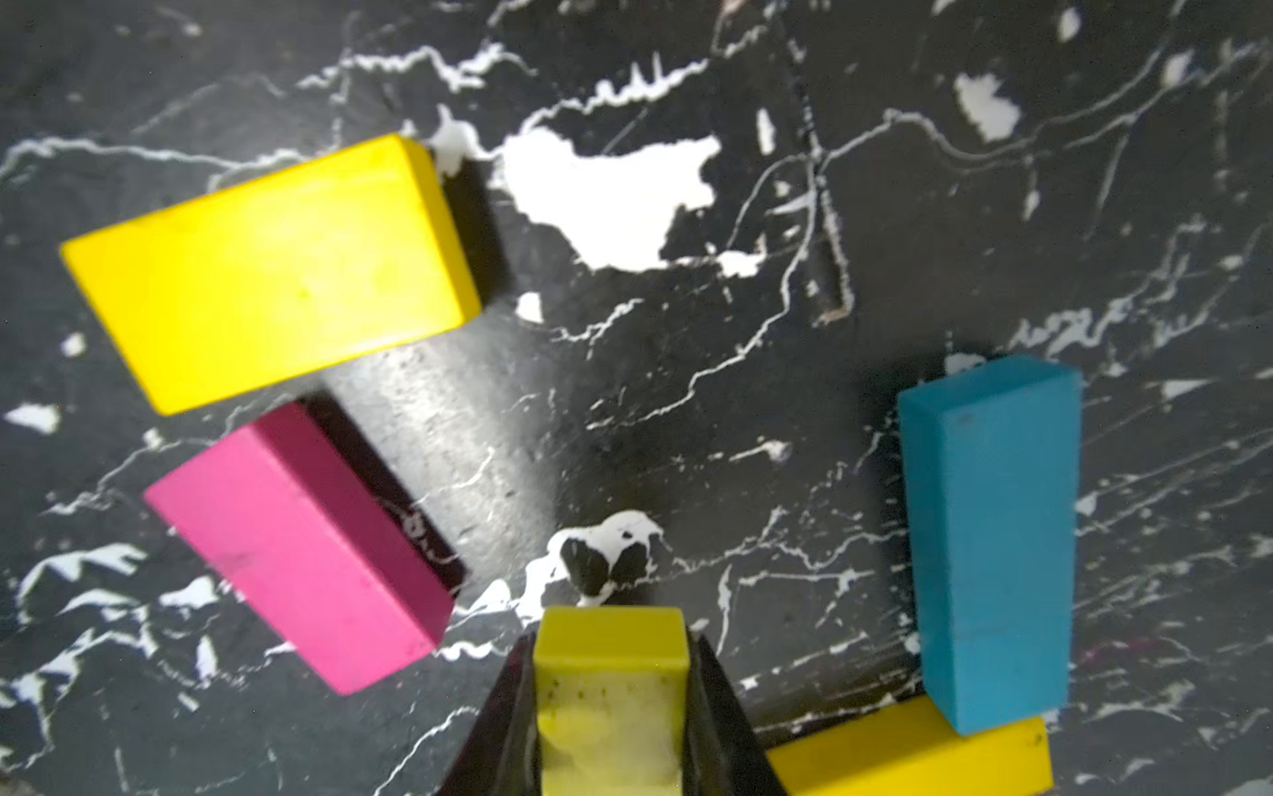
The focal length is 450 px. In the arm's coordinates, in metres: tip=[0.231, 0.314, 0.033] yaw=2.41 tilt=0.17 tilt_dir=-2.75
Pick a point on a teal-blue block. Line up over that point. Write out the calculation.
Teal-blue block: at (992, 537)
Going straight down, the gripper lands at: (621, 657)
Gap right in the picture ≈ 0.084 m
Gap up in the picture ≈ 0.020 m
Picture right, in the arm's axes = (cos(yaw), sin(yaw)) = (cos(2.41), sin(2.41)) = (-0.744, 0.668)
Picture up, in the arm's axes = (-sin(yaw), cos(yaw)) = (-0.668, -0.744)
Move = gap right × picture right + gap up × picture up = 0.084 × (-0.744, 0.668) + 0.020 × (-0.668, -0.744) = (-0.076, 0.041) m
New position = tip + move = (0.231, 0.314) + (-0.076, 0.041) = (0.155, 0.355) m
Distance to move = √((-0.076)² + 0.041²) = 0.086 m
Lined up to begin with (within 0.02 m)? 0.086 ≥ 0.02, so no
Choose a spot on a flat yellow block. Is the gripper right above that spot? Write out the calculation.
Flat yellow block: at (277, 268)
Going straight down, the gripper lands at: (621, 657)
Gap right in the picture ≈ -0.058 m
Gap up in the picture ≈ 0.074 m
Picture right, in the arm's axes = (cos(yaw), sin(yaw)) = (cos(2.41), sin(2.41)) = (-0.744, 0.668)
Picture up, in the arm's axes = (-sin(yaw), cos(yaw)) = (-0.668, -0.744)
Move = gap right × picture right + gap up × picture up = -0.058 × (-0.744, 0.668) + 0.074 × (-0.668, -0.744) = (-0.006, -0.094) m
New position = tip + move = (0.231, 0.314) + (-0.006, -0.094) = (0.225, 0.220) m
Distance to move = √((-0.006)² + (-0.094)²) = 0.094 m
Lined up (within 0.02 m)? 0.094 ≥ 0.02, so no
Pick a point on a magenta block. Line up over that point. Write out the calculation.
Magenta block: at (303, 544)
Going straight down, the gripper lands at: (621, 657)
Gap right in the picture ≈ -0.066 m
Gap up in the picture ≈ 0.023 m
Picture right, in the arm's axes = (cos(yaw), sin(yaw)) = (cos(2.41), sin(2.41)) = (-0.744, 0.668)
Picture up, in the arm's axes = (-sin(yaw), cos(yaw)) = (-0.668, -0.744)
Move = gap right × picture right + gap up × picture up = -0.066 × (-0.744, 0.668) + 0.023 × (-0.668, -0.744) = (0.034, -0.061) m
New position = tip + move = (0.231, 0.314) + (0.034, -0.061) = (0.265, 0.253) m
Distance to move = √(0.034² + (-0.061)²) = 0.070 m
Lined up to begin with (within 0.02 m)? 0.070 ≥ 0.02, so no
